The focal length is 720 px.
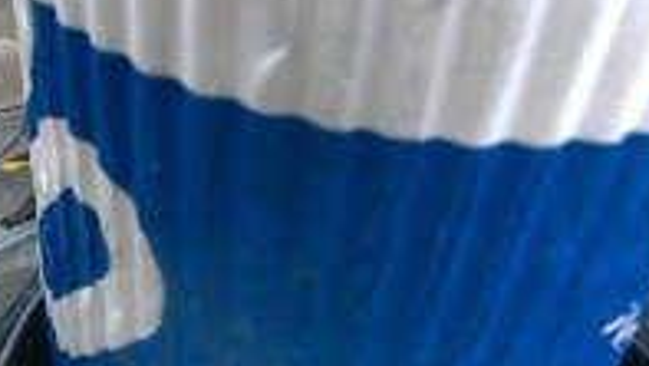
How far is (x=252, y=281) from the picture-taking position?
0.171 feet

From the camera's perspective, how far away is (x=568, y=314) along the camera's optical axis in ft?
0.188

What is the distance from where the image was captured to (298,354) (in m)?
0.055

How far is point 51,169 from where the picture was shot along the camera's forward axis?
5.9cm

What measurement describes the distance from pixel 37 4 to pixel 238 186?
21 millimetres

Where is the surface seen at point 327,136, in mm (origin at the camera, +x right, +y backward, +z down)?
(0, -47, -3)

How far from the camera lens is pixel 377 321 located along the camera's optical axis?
0.174 feet

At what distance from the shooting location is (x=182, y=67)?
0.154 feet

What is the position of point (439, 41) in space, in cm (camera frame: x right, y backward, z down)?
(0.6, -4.4, -0.8)

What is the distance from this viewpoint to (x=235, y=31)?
45 mm

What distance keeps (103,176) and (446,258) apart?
26 mm

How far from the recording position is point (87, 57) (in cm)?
5.1

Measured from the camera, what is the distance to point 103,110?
0.169ft

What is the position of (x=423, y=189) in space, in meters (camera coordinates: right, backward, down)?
(0.006, -0.048, 0.001)

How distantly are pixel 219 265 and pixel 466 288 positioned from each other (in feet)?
0.059

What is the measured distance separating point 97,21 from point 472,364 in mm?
38
